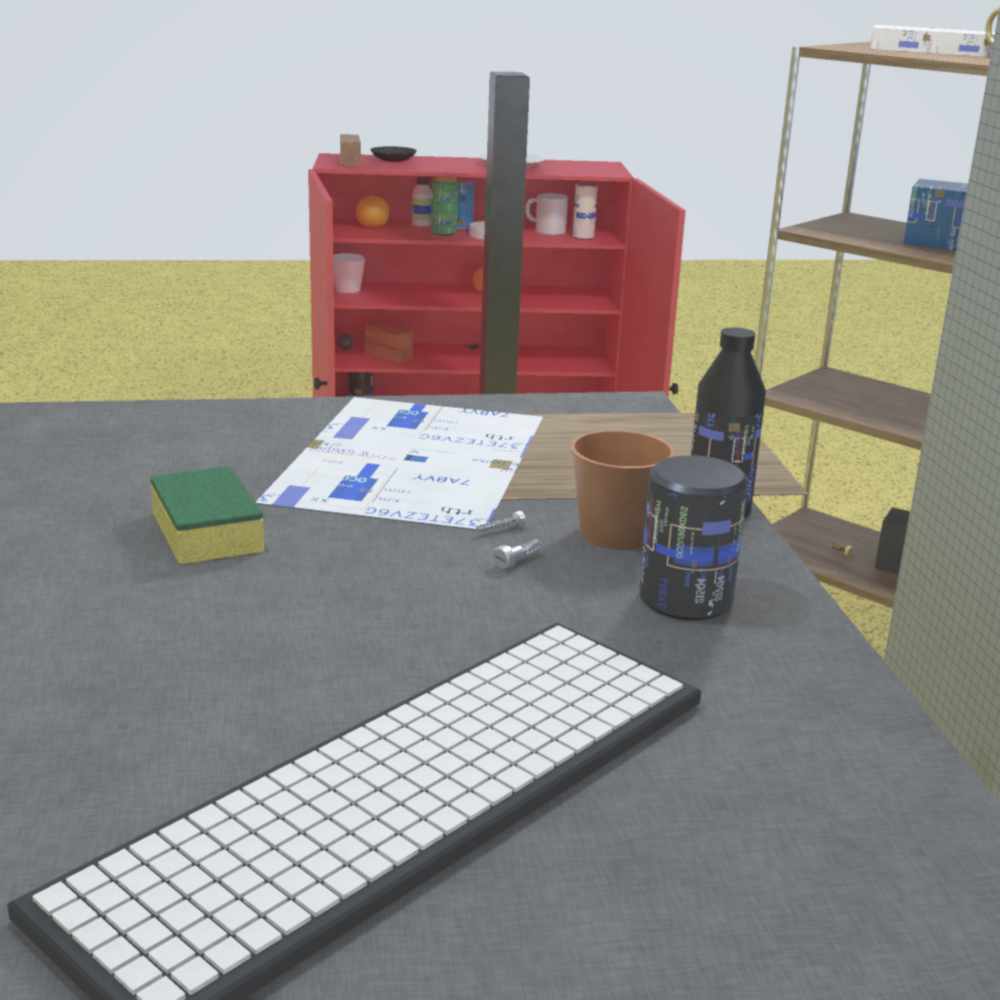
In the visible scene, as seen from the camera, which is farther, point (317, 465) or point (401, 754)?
point (317, 465)

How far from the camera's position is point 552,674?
898 mm

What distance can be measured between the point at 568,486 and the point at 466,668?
36.9 centimetres

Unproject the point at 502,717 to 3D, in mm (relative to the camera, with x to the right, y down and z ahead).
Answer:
(2, 140, 847)

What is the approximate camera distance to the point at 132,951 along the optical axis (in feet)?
2.114

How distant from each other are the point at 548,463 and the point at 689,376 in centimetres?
317.4

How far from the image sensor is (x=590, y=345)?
3.519 m

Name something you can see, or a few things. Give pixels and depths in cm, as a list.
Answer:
- bolt (510, 554): 107.0 cm
- can (692, 537): 97.8 cm

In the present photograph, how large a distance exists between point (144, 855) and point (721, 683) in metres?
0.414

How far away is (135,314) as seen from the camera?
189.69 inches

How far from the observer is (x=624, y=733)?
0.840 meters

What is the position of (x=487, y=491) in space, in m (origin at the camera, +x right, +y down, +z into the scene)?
(-0.012, -0.008, 1.222)

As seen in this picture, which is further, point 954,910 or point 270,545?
point 270,545

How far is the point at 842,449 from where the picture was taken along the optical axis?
381.6cm

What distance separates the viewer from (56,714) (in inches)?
33.89

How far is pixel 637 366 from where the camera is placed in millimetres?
3138

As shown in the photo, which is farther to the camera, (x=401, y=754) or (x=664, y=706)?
(x=664, y=706)

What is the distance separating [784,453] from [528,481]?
2.644 meters
